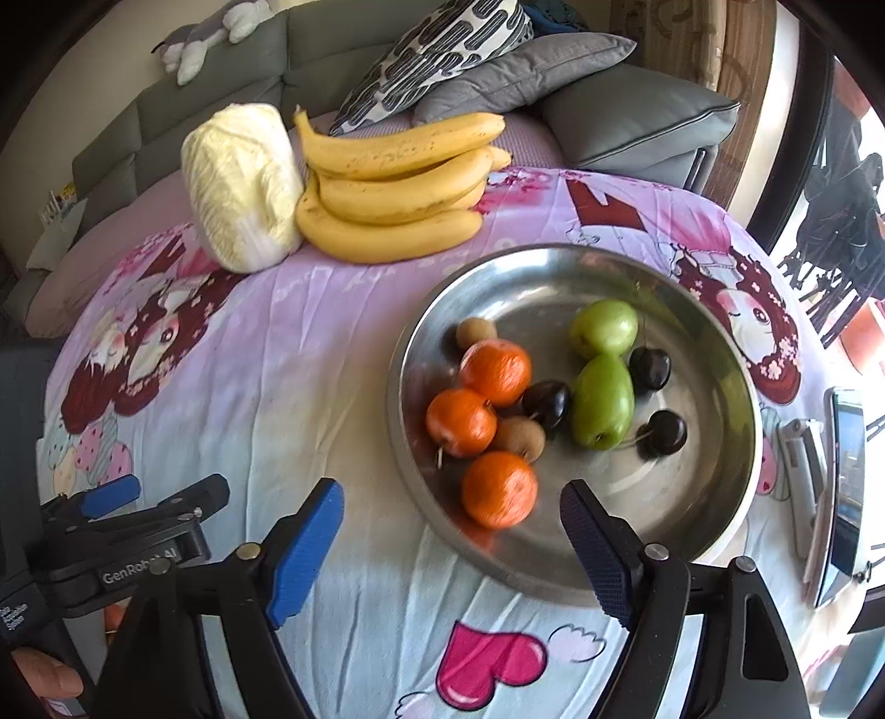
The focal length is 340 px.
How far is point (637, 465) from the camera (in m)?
0.179
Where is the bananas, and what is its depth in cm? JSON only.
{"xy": [398, 187], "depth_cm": 24.4}
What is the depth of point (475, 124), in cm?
22.8
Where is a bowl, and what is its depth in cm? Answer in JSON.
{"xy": [713, 531], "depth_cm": 12.9}
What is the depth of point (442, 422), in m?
0.173
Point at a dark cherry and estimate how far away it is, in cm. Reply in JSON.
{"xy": [546, 407], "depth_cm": 17.5}
